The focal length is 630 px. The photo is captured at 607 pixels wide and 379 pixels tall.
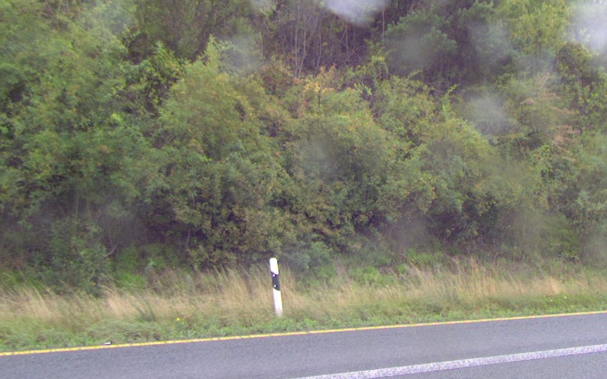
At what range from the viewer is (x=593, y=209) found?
63.8 feet

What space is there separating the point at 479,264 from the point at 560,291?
2968mm

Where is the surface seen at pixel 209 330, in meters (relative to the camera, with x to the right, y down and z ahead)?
(-1.31, 1.91, 8.87)

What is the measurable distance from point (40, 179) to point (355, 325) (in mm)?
5768

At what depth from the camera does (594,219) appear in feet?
58.0

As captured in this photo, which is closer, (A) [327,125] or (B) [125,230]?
(B) [125,230]

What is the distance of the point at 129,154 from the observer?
11379 millimetres

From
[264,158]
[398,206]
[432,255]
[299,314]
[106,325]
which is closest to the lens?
[106,325]

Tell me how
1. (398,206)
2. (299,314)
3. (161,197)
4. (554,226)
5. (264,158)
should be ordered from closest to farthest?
(299,314)
(161,197)
(264,158)
(398,206)
(554,226)

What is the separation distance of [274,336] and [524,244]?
10820 mm

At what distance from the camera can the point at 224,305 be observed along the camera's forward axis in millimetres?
9417

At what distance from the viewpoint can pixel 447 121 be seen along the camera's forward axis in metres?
16.6

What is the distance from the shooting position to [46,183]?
1085 centimetres

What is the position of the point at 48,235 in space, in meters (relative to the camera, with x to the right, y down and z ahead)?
(-4.43, 0.79, 11.30)

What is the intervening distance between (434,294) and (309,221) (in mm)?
3457

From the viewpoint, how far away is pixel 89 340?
8.09m

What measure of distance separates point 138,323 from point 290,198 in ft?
19.3

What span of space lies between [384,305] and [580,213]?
36.6 ft

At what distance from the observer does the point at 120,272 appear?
453 inches

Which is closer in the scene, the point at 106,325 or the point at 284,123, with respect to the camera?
the point at 106,325

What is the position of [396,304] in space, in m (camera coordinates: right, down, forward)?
(1.63, 1.93, 10.97)

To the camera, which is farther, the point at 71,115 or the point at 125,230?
the point at 125,230

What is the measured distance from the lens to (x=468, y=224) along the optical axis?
16.1 metres
